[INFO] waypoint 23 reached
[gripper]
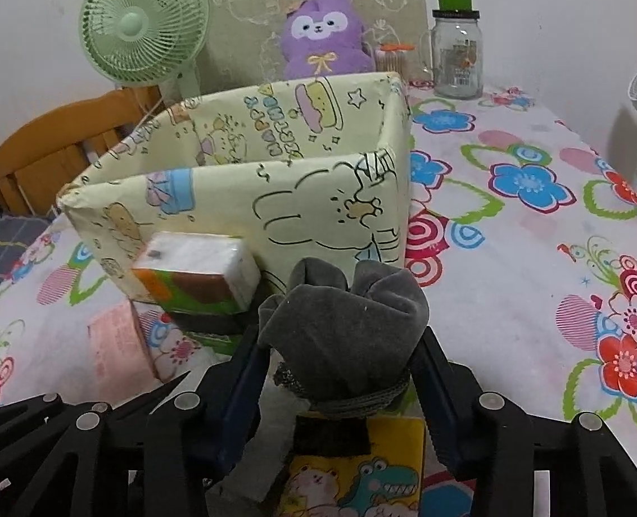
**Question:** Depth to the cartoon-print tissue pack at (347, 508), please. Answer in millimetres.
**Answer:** around 96 millimetres

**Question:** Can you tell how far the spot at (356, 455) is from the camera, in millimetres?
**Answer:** around 110 millimetres

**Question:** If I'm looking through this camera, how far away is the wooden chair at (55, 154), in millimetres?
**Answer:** around 721 millimetres

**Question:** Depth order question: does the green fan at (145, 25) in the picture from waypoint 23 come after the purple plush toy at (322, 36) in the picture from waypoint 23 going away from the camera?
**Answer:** no

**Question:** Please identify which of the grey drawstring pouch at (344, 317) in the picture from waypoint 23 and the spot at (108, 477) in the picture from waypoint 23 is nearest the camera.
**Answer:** the spot at (108, 477) in the picture from waypoint 23

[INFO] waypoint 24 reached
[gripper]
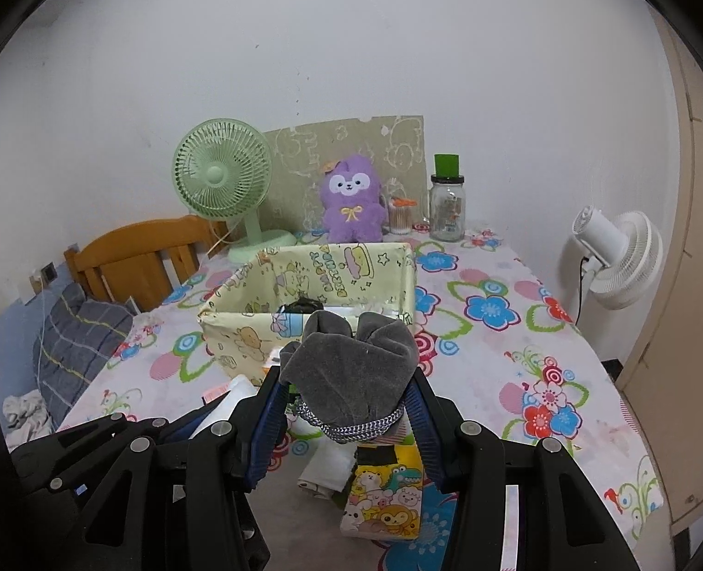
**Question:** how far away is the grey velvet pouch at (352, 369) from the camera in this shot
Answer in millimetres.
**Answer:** around 97 millimetres

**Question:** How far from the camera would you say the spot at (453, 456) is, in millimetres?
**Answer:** around 66 millimetres

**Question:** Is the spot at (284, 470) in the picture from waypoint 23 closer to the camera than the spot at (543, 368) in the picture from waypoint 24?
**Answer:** yes

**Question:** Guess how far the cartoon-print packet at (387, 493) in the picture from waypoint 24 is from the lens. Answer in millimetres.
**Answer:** around 150 millimetres

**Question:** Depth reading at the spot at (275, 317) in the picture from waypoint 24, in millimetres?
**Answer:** around 218 millimetres

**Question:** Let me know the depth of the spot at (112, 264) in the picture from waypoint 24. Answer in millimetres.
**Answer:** around 813 millimetres

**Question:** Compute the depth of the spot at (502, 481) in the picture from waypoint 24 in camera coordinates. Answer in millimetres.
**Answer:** around 50 millimetres

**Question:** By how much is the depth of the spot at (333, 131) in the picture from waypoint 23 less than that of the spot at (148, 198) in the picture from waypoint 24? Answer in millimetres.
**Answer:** 458 millimetres

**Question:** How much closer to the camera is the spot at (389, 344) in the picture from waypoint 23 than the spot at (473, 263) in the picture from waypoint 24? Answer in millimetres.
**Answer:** 387 millimetres

